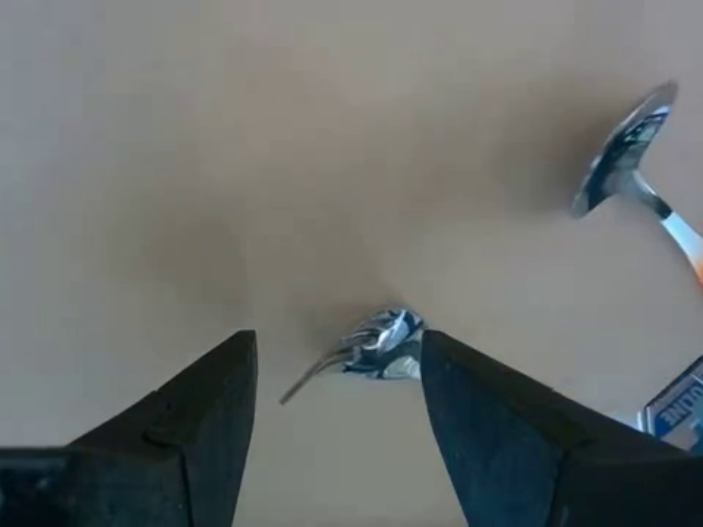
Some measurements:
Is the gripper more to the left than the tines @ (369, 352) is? yes
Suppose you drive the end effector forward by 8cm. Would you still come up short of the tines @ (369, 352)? no
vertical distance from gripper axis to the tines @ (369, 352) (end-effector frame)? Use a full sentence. According to the wrist camera, the tines @ (369, 352) sit relative to the claw's center line at 2.0cm down.
